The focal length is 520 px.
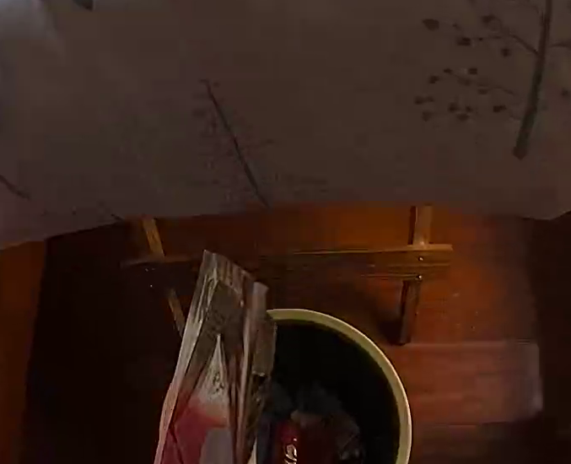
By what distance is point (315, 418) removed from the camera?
61.4 cm

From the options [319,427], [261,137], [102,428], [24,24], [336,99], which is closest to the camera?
[24,24]

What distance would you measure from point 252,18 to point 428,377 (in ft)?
2.117

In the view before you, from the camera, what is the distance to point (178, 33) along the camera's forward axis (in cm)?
14.8

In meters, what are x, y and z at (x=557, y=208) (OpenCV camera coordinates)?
(0.134, -0.018, 0.232)

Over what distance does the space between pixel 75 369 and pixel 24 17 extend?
723 millimetres

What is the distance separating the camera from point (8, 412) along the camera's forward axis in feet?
1.772

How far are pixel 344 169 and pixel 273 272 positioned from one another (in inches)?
16.64

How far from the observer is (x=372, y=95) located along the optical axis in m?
0.175

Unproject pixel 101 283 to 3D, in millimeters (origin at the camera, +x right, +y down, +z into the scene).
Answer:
(-303, 78, 815)

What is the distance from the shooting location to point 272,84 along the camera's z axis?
0.557 ft

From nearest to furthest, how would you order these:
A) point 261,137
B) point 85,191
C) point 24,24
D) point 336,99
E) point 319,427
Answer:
point 24,24, point 336,99, point 261,137, point 85,191, point 319,427

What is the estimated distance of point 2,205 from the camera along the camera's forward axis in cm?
23.6

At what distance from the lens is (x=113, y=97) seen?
0.170 m

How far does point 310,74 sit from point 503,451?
2.160ft

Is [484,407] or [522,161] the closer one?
[522,161]

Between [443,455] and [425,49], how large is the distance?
0.631m

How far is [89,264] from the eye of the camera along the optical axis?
834 mm

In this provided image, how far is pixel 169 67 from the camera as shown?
0.526 ft

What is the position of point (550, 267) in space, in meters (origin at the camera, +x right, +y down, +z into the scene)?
(0.425, 0.036, 0.753)

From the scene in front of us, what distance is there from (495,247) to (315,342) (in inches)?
15.82

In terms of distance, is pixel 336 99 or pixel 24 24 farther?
pixel 336 99

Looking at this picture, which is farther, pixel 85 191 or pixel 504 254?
pixel 504 254
